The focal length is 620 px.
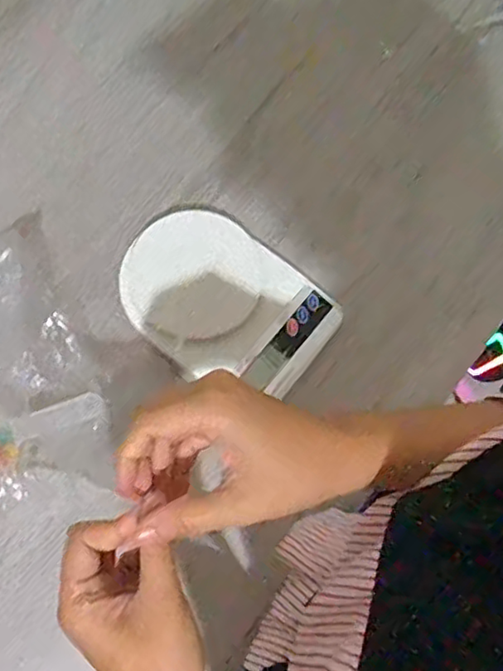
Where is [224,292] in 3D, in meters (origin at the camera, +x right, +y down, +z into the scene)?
(-0.025, -0.036, 0.530)

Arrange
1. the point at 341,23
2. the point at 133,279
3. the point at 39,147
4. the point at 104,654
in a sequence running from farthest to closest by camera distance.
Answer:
the point at 341,23 → the point at 39,147 → the point at 133,279 → the point at 104,654

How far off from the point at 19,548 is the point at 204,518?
0.911ft

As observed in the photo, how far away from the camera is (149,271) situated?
52.0 centimetres

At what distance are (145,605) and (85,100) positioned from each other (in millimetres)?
473

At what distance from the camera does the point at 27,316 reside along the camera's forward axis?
1.584ft

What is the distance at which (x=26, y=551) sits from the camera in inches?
19.32

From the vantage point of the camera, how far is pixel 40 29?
0.572m

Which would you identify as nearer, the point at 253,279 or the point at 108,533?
the point at 108,533

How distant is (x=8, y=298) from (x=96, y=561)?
258mm

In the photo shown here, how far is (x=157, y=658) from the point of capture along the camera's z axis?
11.08 inches

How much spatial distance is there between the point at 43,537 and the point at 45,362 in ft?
0.475

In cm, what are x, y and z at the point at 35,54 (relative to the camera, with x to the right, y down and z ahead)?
(-20.1, -25.8, 56.9)

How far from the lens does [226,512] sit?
288 mm

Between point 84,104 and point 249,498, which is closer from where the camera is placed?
point 249,498

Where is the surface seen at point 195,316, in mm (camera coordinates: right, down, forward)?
(-49, -15, 523)

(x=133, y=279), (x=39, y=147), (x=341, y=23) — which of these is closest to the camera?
(x=133, y=279)

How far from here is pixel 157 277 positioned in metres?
0.521

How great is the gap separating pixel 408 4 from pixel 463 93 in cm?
11.9

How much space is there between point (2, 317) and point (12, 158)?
17.5 cm

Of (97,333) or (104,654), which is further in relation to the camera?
(97,333)

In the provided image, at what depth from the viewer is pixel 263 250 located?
543 mm

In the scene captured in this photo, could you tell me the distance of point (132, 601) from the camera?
0.951ft
